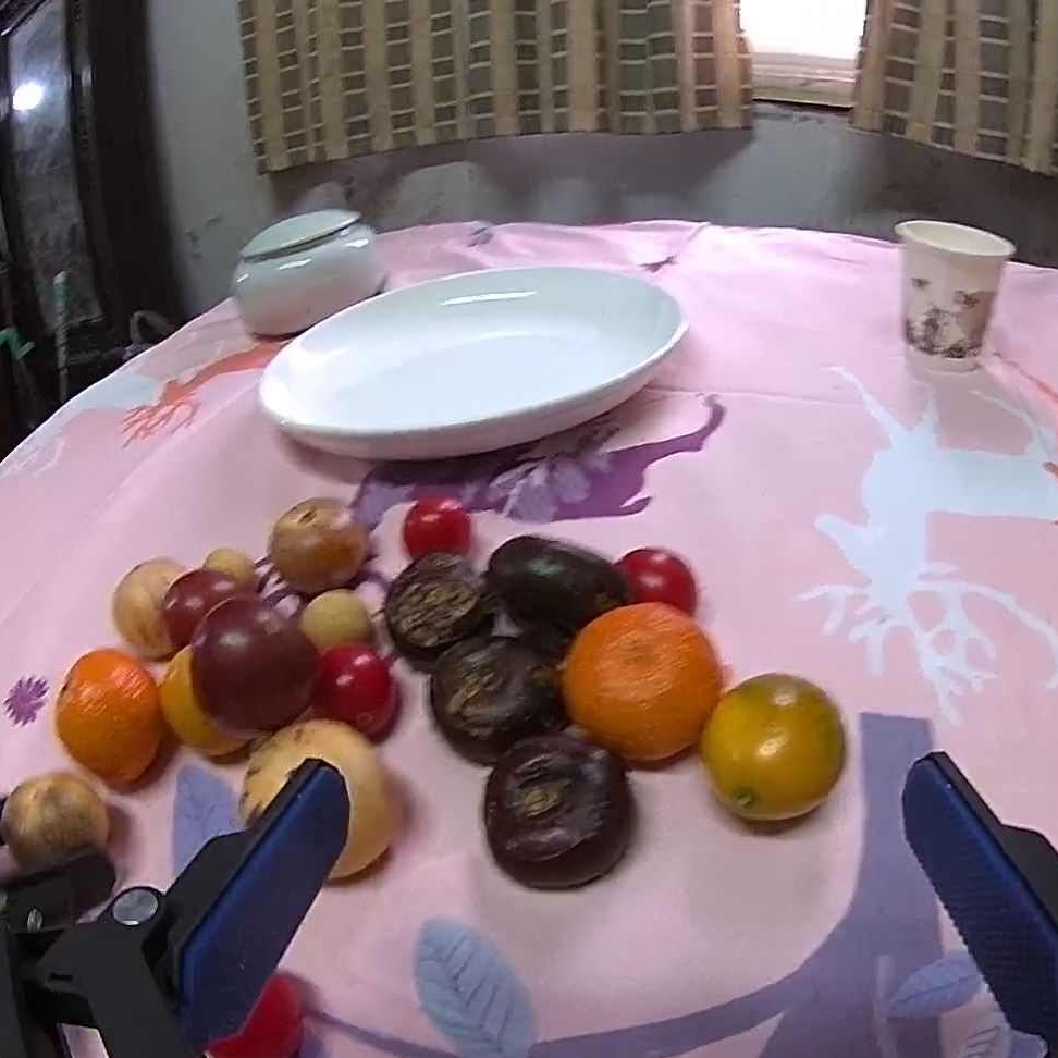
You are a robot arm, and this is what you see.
Prompt: how wide would u say the yellow-green round fruit seen at (773, 747) is
Use centimeters.
Response: The true width of the yellow-green round fruit seen at (773, 747) is 3.6 cm.

Prompt: Of the small red tomato seen at (657, 575) and the paper cup seen at (954, 266), which sits deeper in the scene?
Response: Between the small red tomato seen at (657, 575) and the paper cup seen at (954, 266), the greater distance from the camera belongs to the paper cup.

